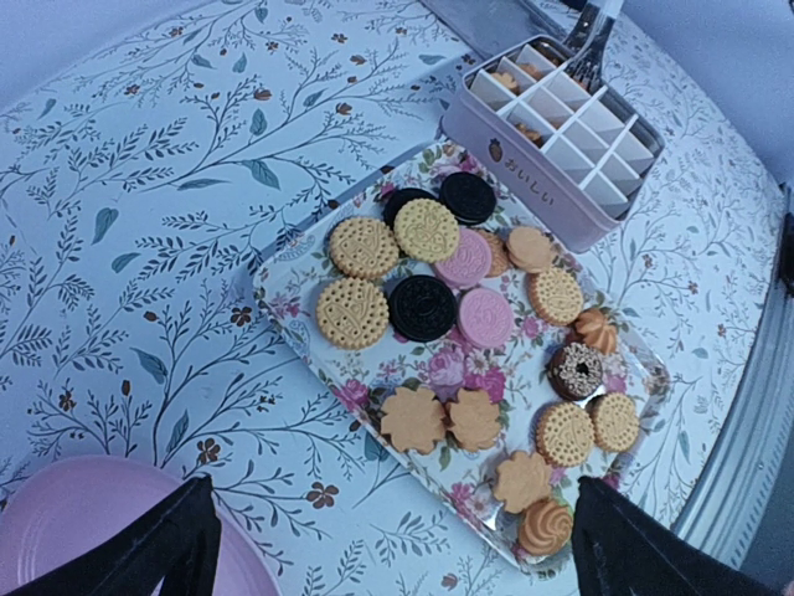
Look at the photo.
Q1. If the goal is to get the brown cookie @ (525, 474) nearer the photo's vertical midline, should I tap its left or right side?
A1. Right.

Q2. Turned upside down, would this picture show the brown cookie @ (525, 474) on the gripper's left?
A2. Yes.

